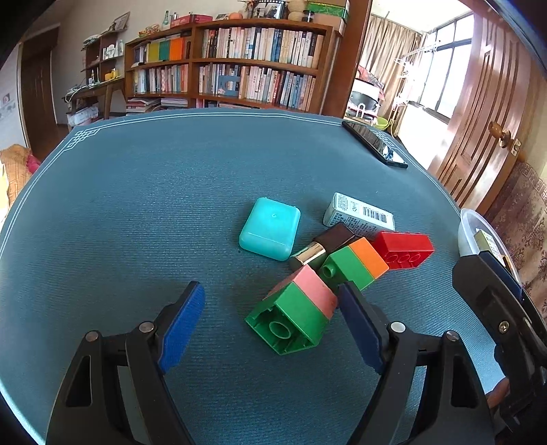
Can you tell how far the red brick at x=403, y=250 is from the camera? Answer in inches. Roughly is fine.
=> 6 in
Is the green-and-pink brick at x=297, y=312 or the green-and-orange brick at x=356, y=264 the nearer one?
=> The green-and-pink brick
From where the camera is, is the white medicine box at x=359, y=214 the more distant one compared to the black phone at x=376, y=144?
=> No
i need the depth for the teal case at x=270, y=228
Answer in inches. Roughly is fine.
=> 6 in
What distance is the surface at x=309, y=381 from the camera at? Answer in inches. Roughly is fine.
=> 4 in
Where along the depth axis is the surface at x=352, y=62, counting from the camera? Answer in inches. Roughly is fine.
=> 33 in
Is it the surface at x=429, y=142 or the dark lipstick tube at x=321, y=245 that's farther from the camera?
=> The surface at x=429, y=142
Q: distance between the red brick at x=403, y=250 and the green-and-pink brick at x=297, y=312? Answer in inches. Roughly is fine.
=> 4 in
